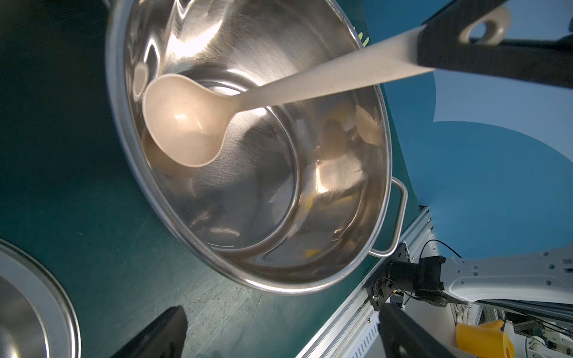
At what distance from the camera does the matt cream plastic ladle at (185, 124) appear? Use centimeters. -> Looks like 20.5 cm.
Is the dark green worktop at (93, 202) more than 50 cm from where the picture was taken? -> no
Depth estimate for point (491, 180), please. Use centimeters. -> Somewhere near 52.9 cm.
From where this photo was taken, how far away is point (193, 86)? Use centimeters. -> Around 18.8 cm.
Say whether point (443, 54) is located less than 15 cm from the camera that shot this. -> yes
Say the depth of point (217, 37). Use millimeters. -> Its depth is about 218 mm.
